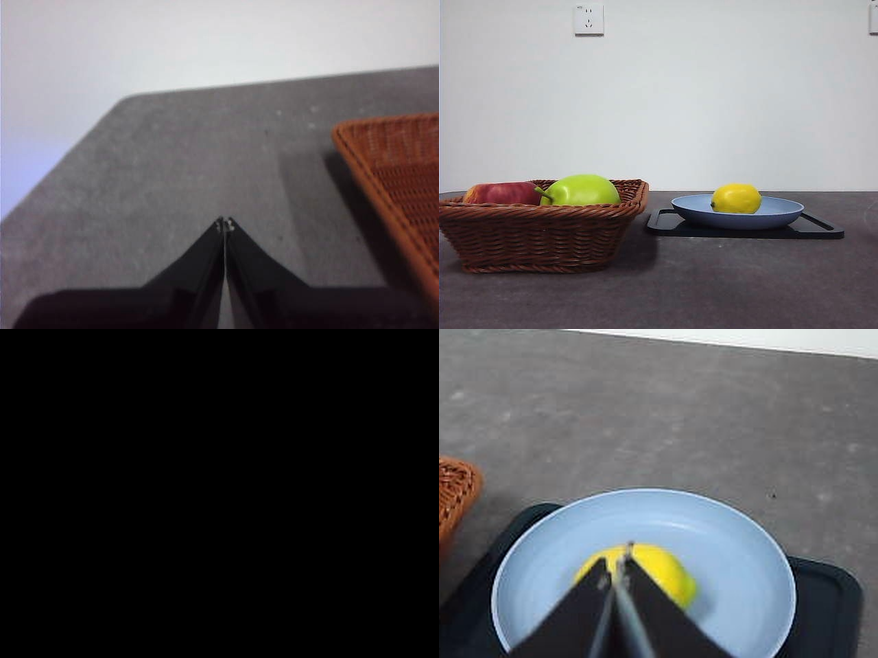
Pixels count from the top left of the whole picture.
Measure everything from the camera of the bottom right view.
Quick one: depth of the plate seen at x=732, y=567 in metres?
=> By my estimate, the plate seen at x=732, y=567 is 0.469 meters from the camera.
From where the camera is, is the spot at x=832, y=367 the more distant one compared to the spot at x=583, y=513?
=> yes
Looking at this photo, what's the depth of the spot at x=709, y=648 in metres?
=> The spot at x=709, y=648 lies at roughly 0.095 meters from the camera.
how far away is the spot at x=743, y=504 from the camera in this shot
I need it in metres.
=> From where the picture was taken, the spot at x=743, y=504 is about 0.550 meters away.
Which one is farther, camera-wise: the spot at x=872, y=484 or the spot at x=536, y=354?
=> Seen from the camera, of the spot at x=872, y=484 and the spot at x=536, y=354 the further one is the spot at x=536, y=354.
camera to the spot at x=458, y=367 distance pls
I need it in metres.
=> From the lens, the spot at x=458, y=367 is about 0.769 meters away.
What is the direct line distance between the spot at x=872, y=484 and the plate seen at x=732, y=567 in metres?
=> Measured point to point, the spot at x=872, y=484 and the plate seen at x=732, y=567 are 0.174 meters apart.
